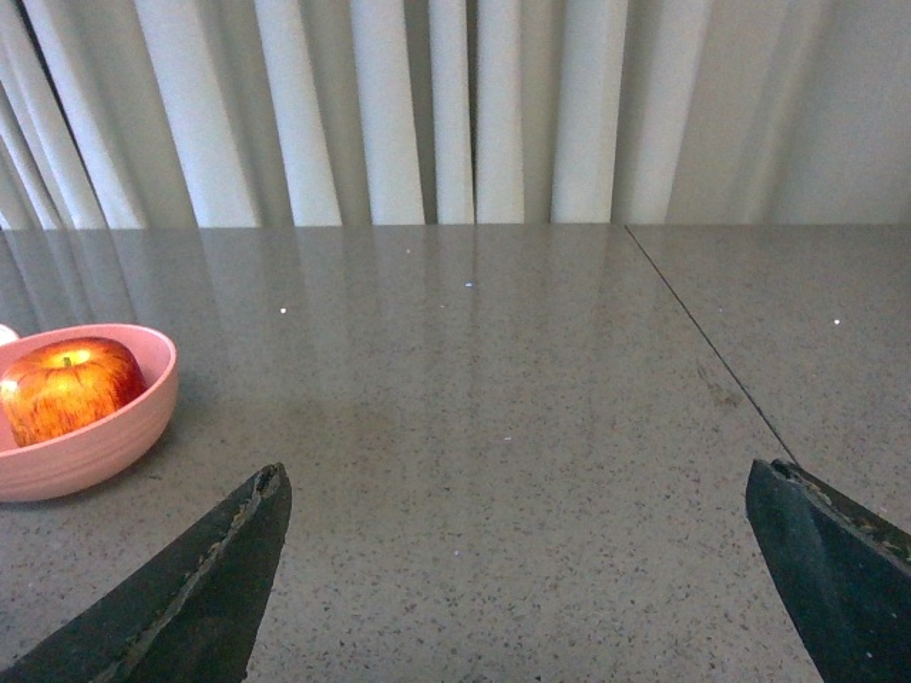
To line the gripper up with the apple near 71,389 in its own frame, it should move 8.4 in to the left and 3.9 in down.
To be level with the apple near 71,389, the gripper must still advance 6.8 in.
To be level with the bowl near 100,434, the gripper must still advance 5.8 in.
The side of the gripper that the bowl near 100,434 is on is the left.
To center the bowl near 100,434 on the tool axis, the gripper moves 7.4 in to the left and 4.3 in down.
